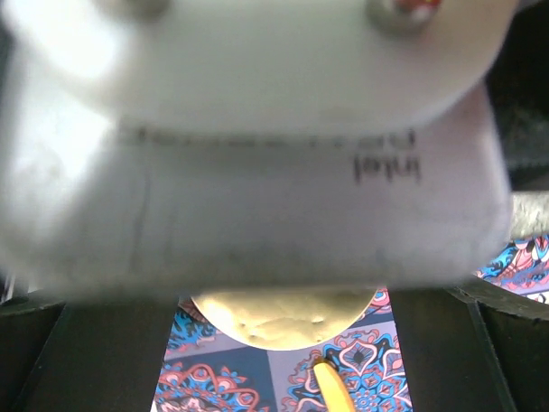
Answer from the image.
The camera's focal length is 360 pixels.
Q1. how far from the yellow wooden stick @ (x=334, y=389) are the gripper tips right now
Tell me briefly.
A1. The yellow wooden stick @ (x=334, y=389) is located 13.5cm from the end effector's fingertips.

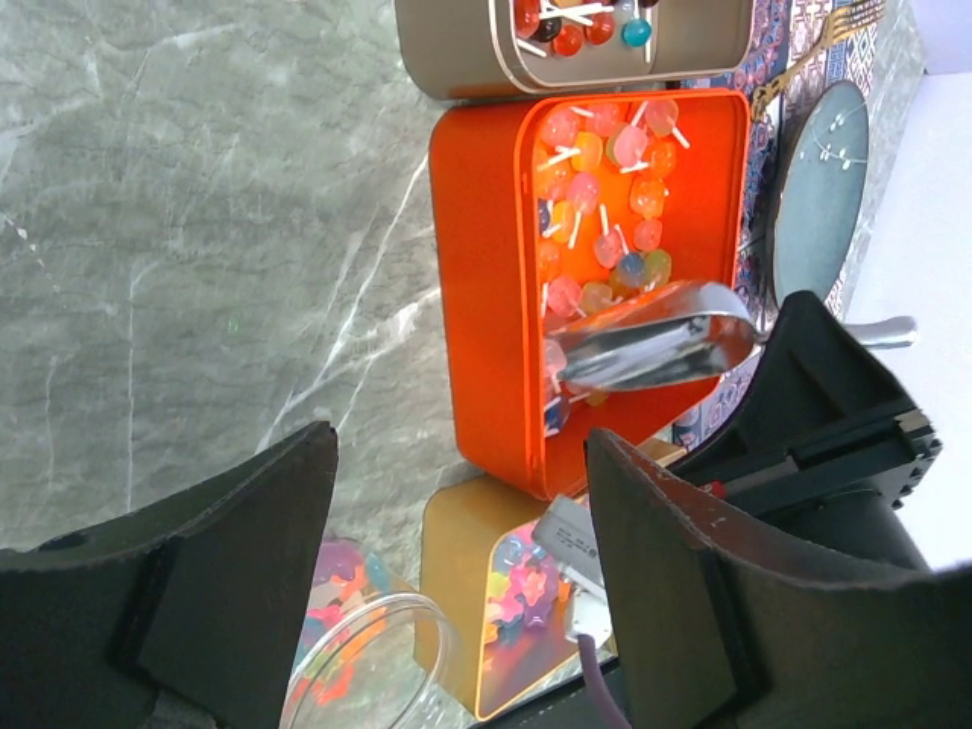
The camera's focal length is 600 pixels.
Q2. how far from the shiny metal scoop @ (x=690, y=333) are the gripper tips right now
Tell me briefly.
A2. The shiny metal scoop @ (x=690, y=333) is located 17.5cm from the end effector's fingertips.

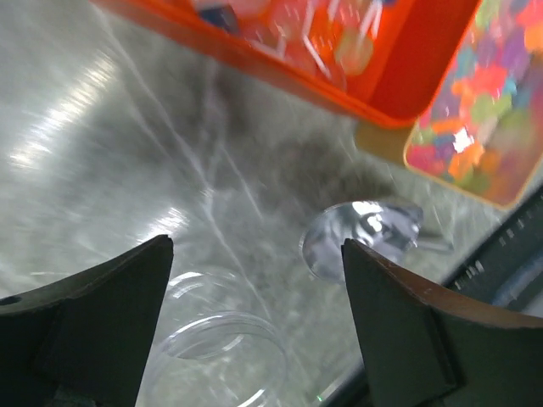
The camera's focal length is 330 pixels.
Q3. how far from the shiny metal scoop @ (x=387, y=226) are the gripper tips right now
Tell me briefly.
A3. The shiny metal scoop @ (x=387, y=226) is located 12.2cm from the end effector's fingertips.

